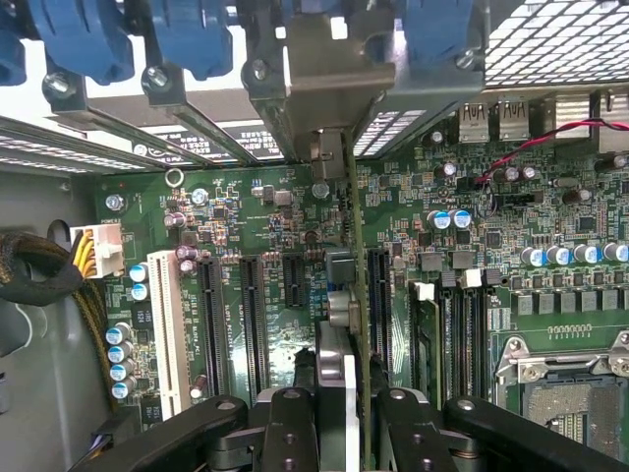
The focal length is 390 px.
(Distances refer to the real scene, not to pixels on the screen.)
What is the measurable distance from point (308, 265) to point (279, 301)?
23 millimetres

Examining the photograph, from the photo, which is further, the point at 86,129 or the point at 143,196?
the point at 143,196

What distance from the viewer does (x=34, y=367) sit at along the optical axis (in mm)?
153

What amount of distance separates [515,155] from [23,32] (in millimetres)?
186

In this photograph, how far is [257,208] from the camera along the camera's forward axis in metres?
0.187

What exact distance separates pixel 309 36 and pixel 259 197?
117mm

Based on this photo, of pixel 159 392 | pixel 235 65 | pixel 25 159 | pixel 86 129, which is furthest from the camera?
pixel 159 392

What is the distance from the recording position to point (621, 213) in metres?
0.187

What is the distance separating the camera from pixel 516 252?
0.189m

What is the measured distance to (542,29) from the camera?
97 millimetres

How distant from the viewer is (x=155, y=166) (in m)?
0.173

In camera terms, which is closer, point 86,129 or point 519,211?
point 86,129

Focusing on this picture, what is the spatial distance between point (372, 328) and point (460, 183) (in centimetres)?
8.2

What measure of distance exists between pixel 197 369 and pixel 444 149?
162 millimetres

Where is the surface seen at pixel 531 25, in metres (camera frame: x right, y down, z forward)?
(0.054, -0.053, 0.094)

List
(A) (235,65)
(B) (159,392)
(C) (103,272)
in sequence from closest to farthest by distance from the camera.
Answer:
(A) (235,65) → (C) (103,272) → (B) (159,392)

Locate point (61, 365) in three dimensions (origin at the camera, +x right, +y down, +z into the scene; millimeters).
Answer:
(-110, 55, 167)

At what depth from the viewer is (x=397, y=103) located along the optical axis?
0.280 ft

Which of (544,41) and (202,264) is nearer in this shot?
(544,41)

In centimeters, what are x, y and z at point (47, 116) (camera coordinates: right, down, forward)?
(-6.0, -2.8, 8.6)

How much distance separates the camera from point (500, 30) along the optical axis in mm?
97

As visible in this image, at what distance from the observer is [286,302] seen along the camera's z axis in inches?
7.40
